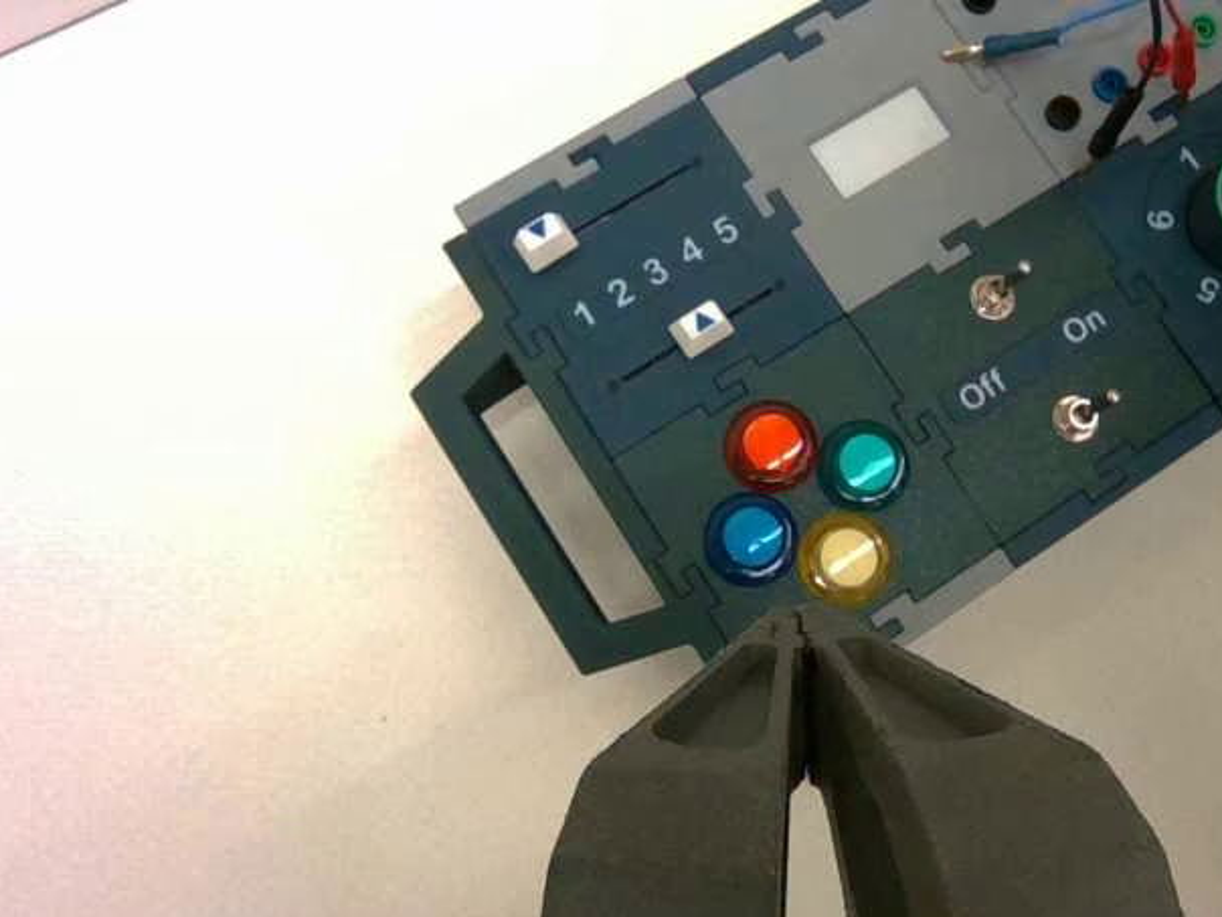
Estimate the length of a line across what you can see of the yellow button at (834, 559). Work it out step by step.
True size ≈ 3.2 cm
Edge pixels: (798, 559), (891, 559)
Size in the image = 891 − 798 = 93 px
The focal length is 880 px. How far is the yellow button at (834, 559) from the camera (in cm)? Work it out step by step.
Depth = focal length × true size / size in the image = 880 × 3.2 / 93 = 30.3 cm
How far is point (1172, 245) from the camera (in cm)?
32.7
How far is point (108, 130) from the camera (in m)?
0.396
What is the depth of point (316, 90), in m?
0.404
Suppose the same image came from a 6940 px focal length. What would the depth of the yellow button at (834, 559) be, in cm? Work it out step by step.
Depth = focal length × true size / size in the image = 6940 × 3.2 / 93 = 238.8 cm
